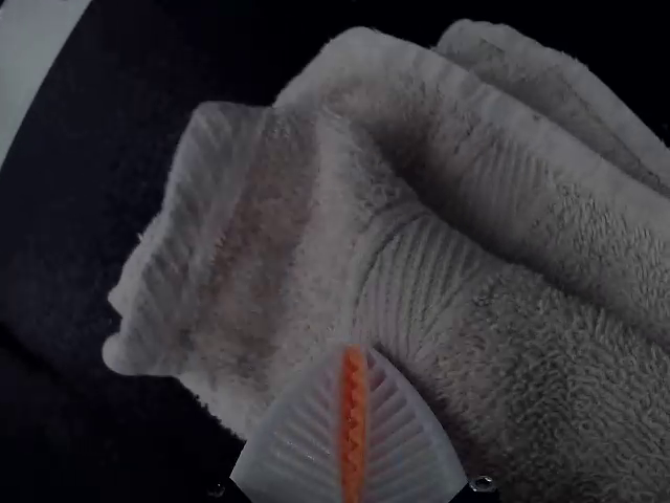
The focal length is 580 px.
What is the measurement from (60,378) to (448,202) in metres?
0.231

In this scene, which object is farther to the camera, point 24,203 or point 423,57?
point 24,203

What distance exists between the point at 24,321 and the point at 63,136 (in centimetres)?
12.7

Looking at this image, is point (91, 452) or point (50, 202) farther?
point (50, 202)

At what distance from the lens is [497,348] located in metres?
0.118

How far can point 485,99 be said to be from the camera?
14.3 centimetres

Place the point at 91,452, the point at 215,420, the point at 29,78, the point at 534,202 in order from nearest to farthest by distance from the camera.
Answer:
1. the point at 534,202
2. the point at 215,420
3. the point at 91,452
4. the point at 29,78

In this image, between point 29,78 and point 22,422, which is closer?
point 22,422

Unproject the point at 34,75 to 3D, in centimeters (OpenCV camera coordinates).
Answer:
(-29.0, -17.5, 44.2)

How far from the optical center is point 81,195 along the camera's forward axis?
0.301 metres

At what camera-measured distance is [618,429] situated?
0.343 ft

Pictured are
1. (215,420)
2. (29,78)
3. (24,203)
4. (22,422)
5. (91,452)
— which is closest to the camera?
(215,420)

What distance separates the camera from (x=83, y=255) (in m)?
0.282

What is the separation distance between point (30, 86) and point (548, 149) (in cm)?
47.3

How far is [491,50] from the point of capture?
15.8cm

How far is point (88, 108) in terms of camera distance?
33.0 cm

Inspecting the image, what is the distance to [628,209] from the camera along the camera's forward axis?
0.122m

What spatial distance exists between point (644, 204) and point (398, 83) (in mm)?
72

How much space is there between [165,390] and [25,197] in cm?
23.9

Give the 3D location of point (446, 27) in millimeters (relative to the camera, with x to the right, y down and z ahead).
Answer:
(35, -80, 180)

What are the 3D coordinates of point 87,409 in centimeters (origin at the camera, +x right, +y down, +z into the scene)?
(-12.5, 7.2, 25.0)

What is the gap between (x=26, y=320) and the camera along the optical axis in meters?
0.313
